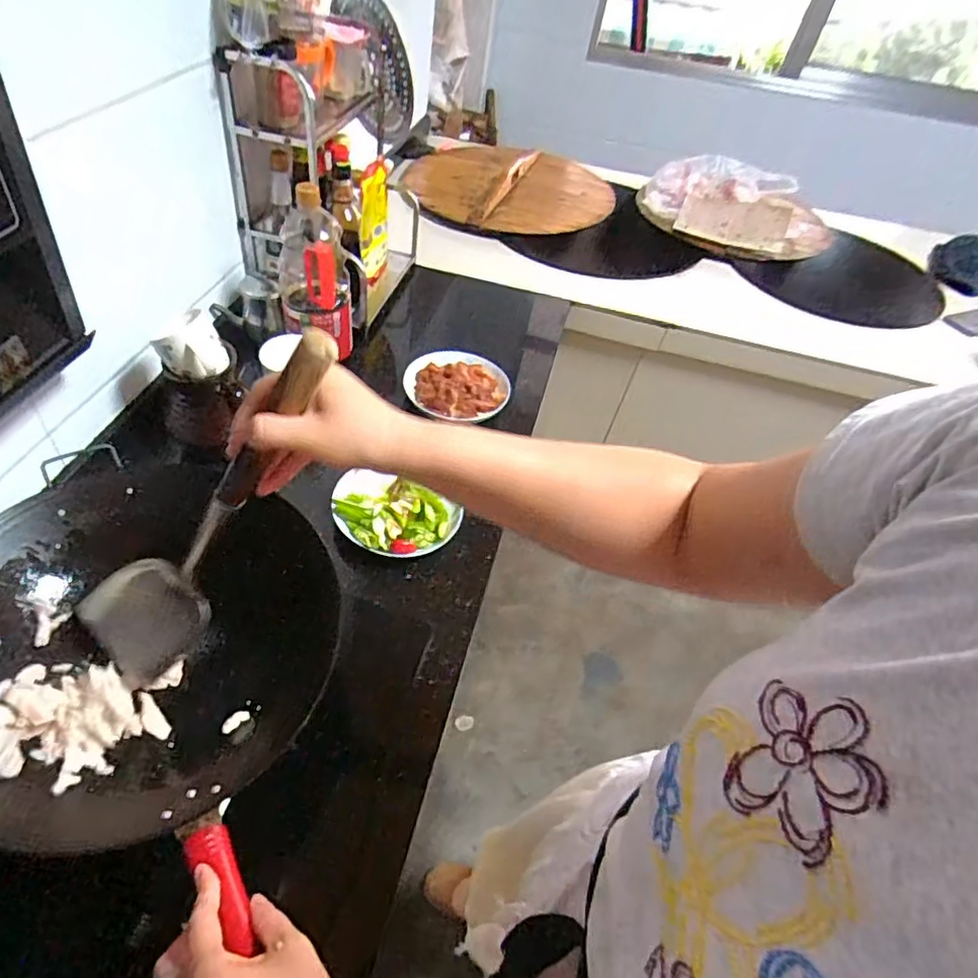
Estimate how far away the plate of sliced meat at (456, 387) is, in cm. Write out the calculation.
Endpoints: (402, 378), (511, 394)
True span ≈ 18.8 cm
Span in pixels = √((511 - 402)² + (394 - 378)²) = 110 px
Focal length ≈ 600 px
Distance from the camera = focal length × true span / span in pixels = 600 × 18.8 / 110 = 102.5 cm
